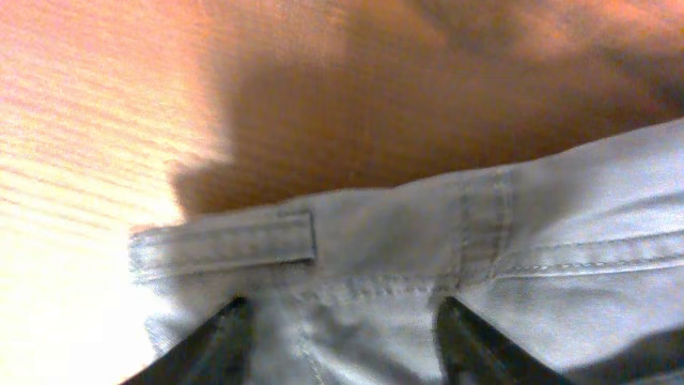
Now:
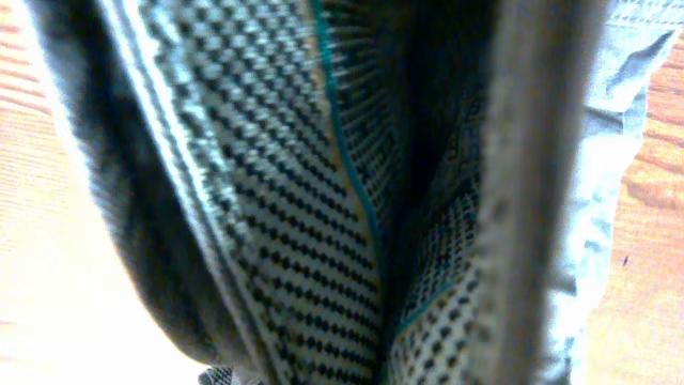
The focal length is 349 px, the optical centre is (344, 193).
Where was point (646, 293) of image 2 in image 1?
out of view
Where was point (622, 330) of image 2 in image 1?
out of view
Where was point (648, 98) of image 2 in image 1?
out of view
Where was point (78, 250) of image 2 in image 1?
out of view
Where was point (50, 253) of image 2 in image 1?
out of view
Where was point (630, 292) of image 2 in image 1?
out of view
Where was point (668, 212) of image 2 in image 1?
out of view
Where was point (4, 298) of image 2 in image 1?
out of view
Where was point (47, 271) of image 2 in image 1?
out of view
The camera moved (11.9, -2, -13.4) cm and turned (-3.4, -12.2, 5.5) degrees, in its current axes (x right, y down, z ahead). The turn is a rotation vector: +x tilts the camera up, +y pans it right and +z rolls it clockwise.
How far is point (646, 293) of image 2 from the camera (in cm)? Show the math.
Match in image 1: out of view, so can't triangulate
Depth by eye ≈ 21.5 cm
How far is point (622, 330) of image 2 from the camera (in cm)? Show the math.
Match in image 1: out of view, so can't triangulate
Depth by eye ≈ 22.5 cm
